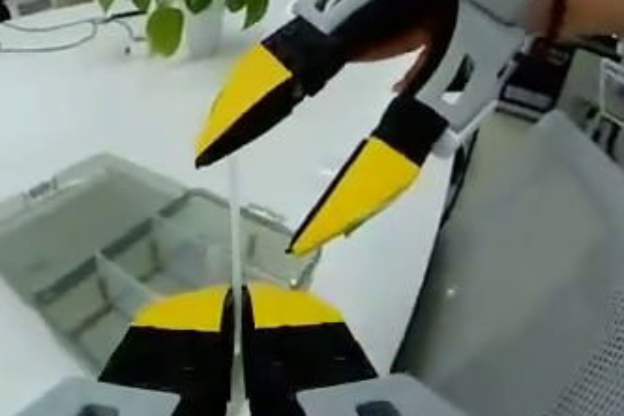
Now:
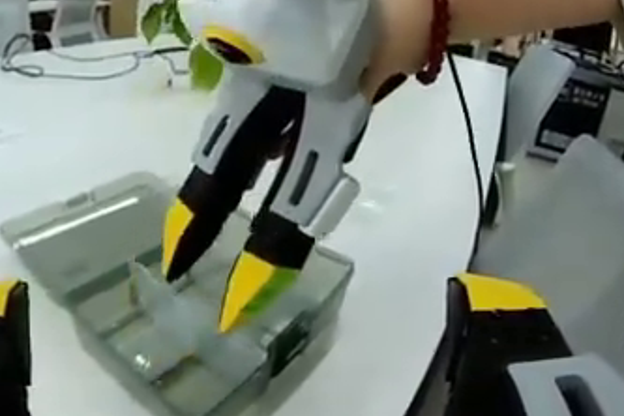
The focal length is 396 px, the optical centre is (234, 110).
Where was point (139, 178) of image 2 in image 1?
[101, 161]
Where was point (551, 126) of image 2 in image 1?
[516, 83]
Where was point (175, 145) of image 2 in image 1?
[134, 118]
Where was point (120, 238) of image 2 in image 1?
[85, 229]
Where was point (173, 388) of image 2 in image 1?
hidden
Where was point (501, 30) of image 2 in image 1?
moved
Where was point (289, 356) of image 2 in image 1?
hidden
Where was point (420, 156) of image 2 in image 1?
hidden
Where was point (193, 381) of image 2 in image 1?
hidden
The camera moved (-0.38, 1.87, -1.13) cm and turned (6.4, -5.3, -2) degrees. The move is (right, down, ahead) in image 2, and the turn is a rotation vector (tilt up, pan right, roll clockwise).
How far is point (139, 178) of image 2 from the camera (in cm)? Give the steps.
Match in image 1: (101, 161)
Lens distortion: too large to triangulate
Depth ≈ 37.4 cm
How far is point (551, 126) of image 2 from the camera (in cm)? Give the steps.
Match in image 1: (516, 83)
Lens distortion: too large to triangulate
Depth ≈ 223.0 cm
